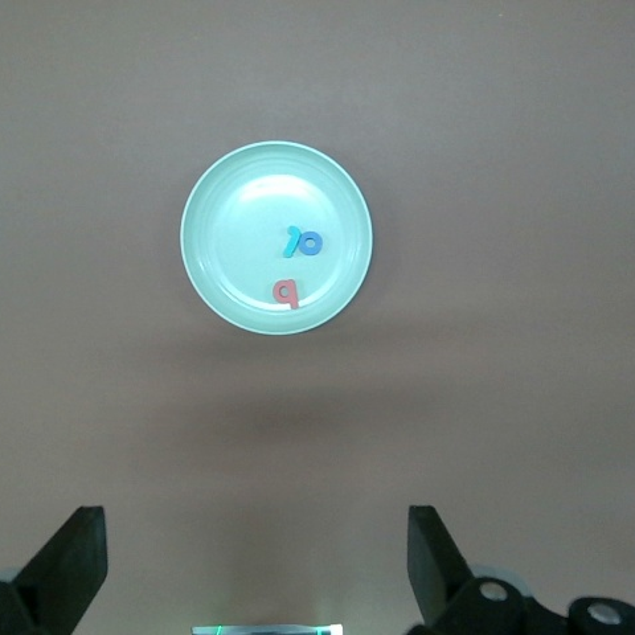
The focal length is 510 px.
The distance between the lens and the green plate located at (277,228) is 21 inches.
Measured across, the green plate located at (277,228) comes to 8 inches.
